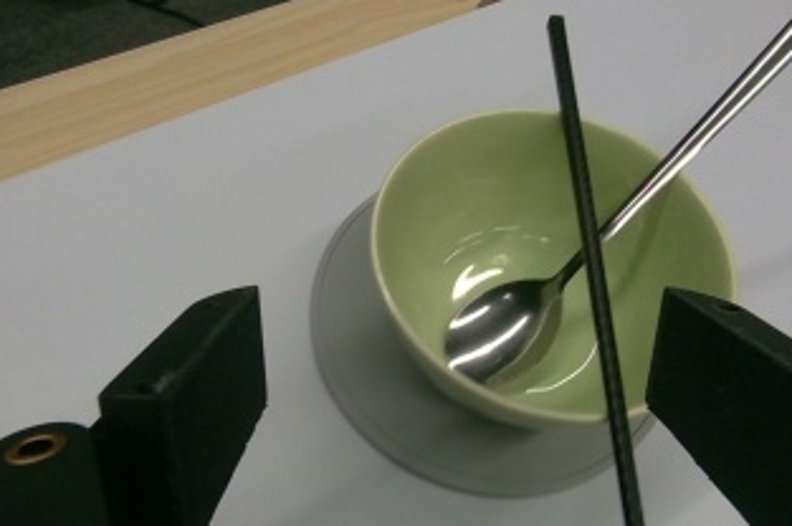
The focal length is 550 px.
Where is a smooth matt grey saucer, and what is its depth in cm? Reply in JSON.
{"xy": [482, 456], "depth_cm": 21.0}
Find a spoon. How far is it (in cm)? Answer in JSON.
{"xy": [504, 327], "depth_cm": 20.5}
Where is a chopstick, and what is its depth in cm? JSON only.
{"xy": [557, 24], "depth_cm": 23.1}
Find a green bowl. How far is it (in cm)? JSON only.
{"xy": [474, 213], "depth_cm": 23.4}
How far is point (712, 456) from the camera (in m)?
0.085
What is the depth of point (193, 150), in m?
0.284
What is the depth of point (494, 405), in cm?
15.9
